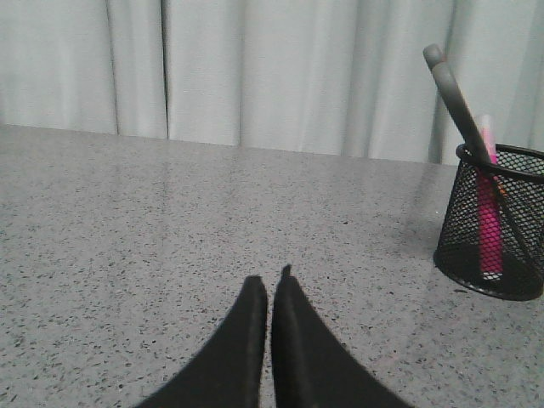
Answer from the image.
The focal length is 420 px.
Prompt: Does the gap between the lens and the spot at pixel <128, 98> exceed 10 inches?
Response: Yes

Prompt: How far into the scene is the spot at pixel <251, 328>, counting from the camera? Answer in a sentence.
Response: Its depth is about 3.4 inches.

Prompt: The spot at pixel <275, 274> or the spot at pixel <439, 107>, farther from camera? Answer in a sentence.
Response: The spot at pixel <439, 107> is farther.

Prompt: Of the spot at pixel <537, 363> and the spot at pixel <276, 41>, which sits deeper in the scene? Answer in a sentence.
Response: It's the spot at pixel <276, 41>.

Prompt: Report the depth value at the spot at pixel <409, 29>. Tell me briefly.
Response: About 22.4 inches from the camera.

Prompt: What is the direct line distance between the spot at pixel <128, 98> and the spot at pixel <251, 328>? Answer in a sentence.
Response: They're about 22.7 inches apart.

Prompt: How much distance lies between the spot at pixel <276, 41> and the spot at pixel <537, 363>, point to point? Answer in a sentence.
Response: That's roughly 19.4 inches.

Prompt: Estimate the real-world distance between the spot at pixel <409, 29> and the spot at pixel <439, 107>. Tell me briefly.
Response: About 5.4 inches, straight-line.

